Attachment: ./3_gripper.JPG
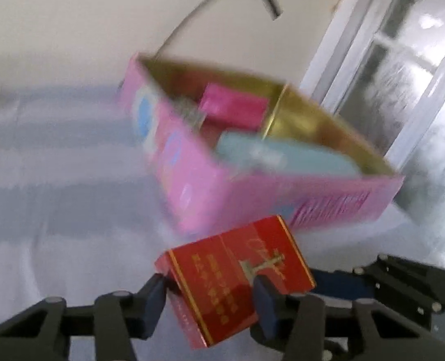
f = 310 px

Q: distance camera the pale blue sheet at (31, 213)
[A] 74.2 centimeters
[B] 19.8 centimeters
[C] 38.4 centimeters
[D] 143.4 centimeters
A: B
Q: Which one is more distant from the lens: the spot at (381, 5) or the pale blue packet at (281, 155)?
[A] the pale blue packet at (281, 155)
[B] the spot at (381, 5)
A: B
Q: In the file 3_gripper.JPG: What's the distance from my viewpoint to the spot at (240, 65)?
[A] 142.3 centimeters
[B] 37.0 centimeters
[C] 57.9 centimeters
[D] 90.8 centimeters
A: C
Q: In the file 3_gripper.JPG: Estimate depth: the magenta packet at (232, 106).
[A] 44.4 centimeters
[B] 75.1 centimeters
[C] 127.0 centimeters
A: A
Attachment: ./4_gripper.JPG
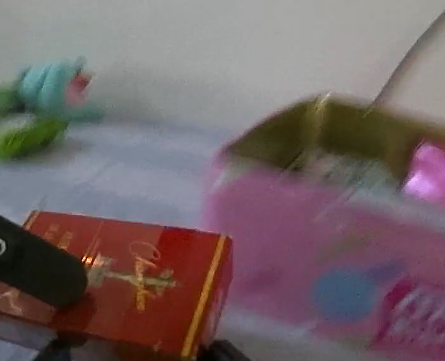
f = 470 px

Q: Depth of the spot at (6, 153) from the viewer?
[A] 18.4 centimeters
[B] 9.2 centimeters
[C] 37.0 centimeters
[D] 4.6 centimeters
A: C
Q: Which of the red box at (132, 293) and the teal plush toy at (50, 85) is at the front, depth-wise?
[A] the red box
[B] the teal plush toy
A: A
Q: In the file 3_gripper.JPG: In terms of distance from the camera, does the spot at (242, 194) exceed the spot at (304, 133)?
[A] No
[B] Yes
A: A
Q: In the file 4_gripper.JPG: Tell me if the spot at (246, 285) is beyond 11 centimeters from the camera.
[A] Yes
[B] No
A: A
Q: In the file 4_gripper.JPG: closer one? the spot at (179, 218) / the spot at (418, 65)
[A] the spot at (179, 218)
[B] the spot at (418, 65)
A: A
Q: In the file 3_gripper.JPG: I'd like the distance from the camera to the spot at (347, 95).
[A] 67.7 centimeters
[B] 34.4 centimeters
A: A
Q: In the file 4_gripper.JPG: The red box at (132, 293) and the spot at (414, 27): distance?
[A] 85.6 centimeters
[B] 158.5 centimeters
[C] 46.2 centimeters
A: C
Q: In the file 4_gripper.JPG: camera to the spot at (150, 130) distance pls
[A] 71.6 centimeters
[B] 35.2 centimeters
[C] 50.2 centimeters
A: C
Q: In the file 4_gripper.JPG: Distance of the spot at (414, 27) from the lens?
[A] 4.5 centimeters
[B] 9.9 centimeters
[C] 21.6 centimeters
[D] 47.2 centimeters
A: D
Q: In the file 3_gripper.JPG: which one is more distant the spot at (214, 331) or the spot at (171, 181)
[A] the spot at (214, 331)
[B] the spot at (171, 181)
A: B
